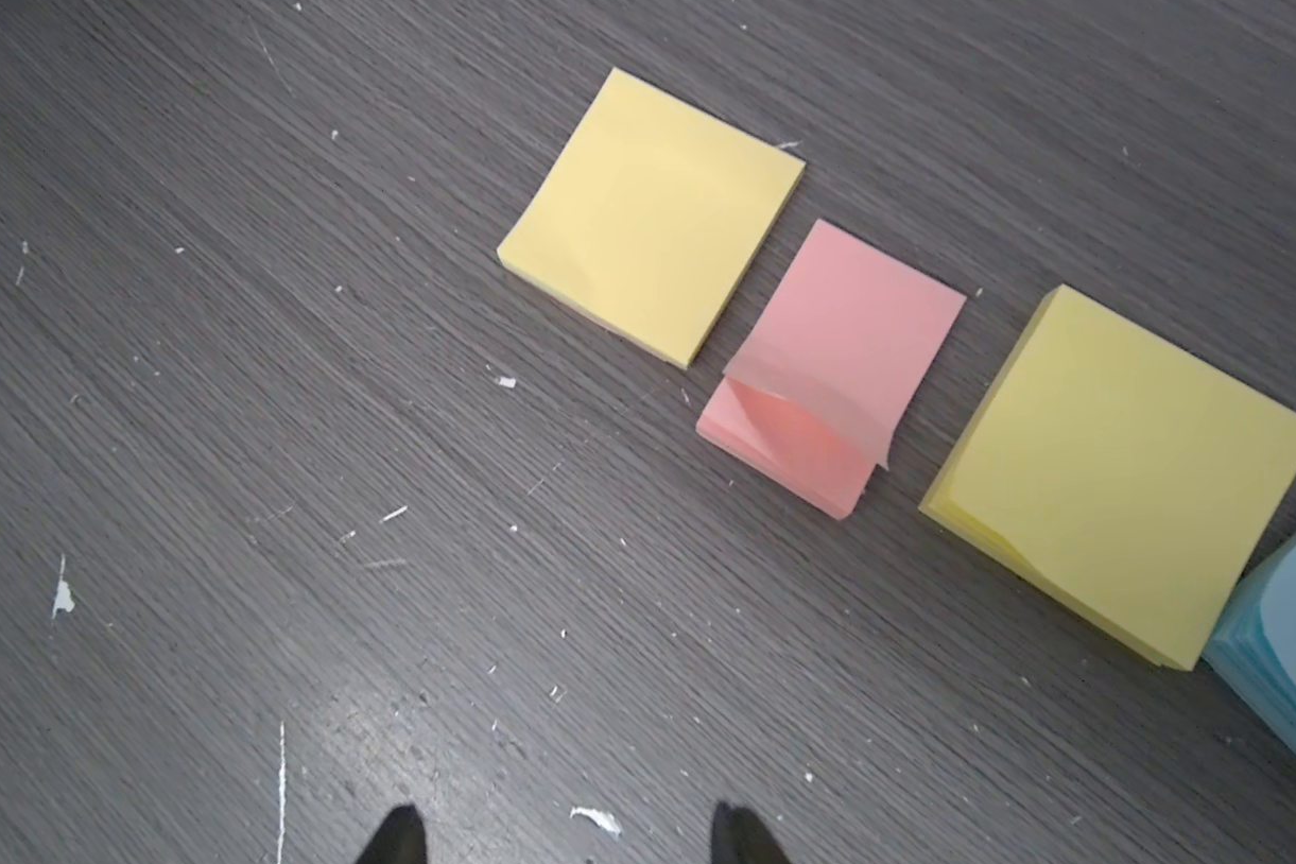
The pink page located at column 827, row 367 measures 0.051 meters across.
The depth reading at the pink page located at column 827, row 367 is 0.222 meters.
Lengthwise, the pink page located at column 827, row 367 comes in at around 0.078 meters.
